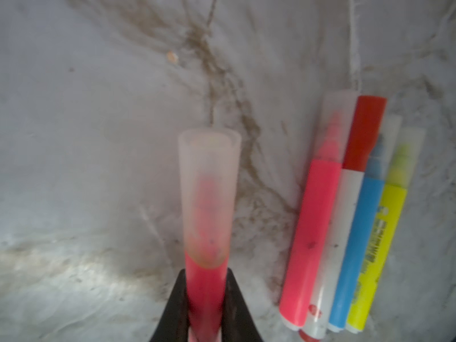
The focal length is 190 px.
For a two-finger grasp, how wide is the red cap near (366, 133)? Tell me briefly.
It measures about 0.016 meters.
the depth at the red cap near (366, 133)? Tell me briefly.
Estimated at 0.104 meters.
